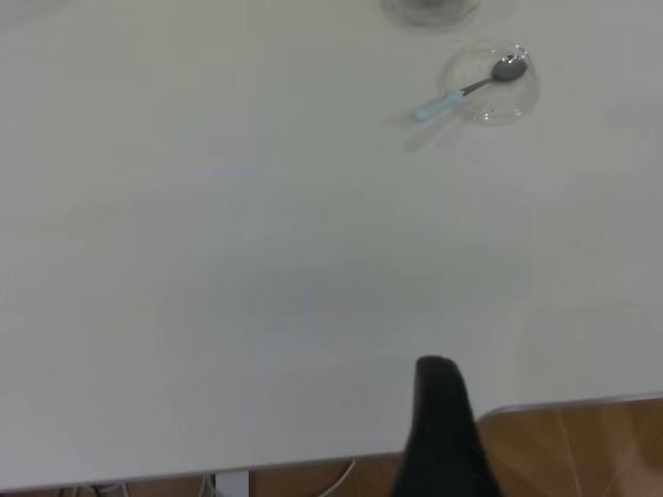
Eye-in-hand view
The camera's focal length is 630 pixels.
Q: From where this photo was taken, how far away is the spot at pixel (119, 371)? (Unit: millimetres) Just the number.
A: 476
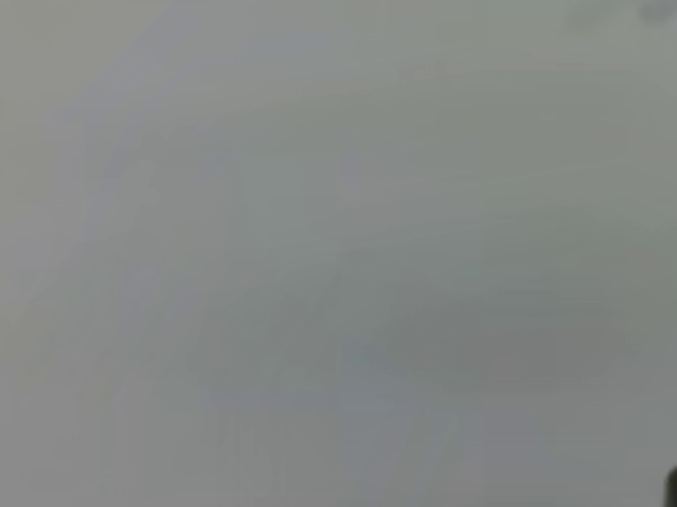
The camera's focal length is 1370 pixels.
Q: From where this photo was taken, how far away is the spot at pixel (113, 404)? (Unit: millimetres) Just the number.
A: 503
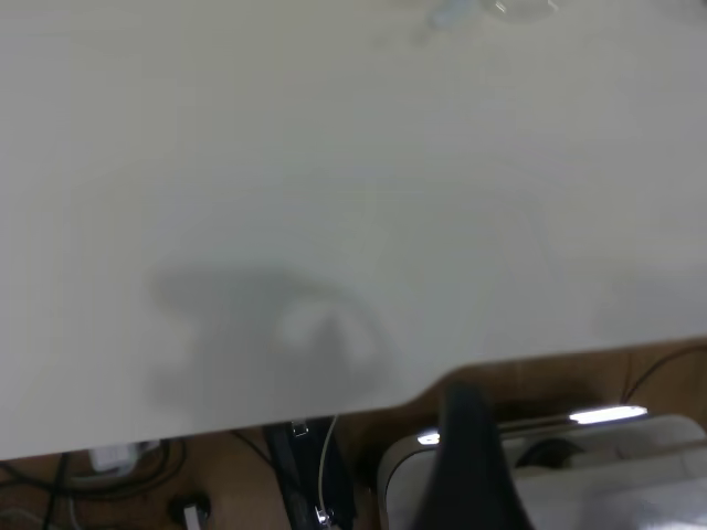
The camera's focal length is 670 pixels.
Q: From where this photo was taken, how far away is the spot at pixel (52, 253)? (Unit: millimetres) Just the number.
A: 480
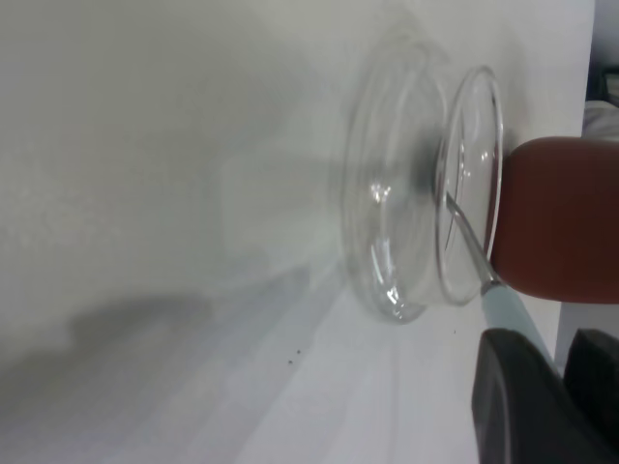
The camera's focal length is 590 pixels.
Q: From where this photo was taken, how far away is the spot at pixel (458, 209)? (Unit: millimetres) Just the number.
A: 262
